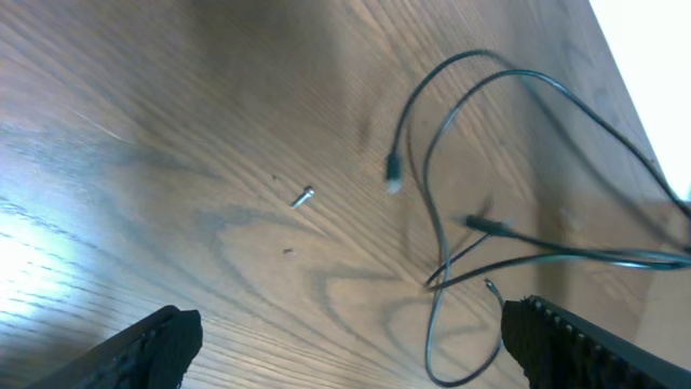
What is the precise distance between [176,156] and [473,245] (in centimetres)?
35.6

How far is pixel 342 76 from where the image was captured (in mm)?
313

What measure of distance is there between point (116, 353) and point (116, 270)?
20.3cm

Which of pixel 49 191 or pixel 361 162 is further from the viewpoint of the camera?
pixel 361 162

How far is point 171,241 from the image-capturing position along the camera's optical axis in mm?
249

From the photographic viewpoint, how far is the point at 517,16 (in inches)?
17.60

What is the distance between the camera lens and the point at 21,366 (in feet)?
0.689

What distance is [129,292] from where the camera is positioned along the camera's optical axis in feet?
0.779

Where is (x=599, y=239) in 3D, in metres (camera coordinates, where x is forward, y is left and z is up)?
(0.666, -0.482, -0.083)

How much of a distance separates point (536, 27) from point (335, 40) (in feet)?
1.080

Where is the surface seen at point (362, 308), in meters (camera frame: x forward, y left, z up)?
(0.354, -0.014, -0.114)

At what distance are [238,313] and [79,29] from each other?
22.0 centimetres

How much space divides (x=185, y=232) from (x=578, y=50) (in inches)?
24.16

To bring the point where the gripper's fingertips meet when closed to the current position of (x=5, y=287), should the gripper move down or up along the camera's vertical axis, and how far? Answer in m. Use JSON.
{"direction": "down", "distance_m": 0.020}

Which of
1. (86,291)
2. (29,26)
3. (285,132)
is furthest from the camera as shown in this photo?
(285,132)

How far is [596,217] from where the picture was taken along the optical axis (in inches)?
25.54

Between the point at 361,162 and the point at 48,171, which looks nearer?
the point at 48,171

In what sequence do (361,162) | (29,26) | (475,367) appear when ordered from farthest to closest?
(475,367), (361,162), (29,26)

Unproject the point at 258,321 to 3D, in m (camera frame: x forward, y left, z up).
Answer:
(0.293, 0.075, -0.105)

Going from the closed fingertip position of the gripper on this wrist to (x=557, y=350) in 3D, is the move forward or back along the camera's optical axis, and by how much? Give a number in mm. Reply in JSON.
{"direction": "back", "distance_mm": 24}

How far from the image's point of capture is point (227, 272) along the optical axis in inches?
10.79

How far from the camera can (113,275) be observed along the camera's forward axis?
0.232m

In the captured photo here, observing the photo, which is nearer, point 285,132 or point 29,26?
point 29,26

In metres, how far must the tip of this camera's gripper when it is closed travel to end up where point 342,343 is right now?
0.273

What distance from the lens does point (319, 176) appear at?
31.0cm

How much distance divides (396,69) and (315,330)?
26.2 centimetres

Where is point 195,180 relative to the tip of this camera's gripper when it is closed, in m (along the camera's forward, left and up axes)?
(0.159, 0.110, 0.044)
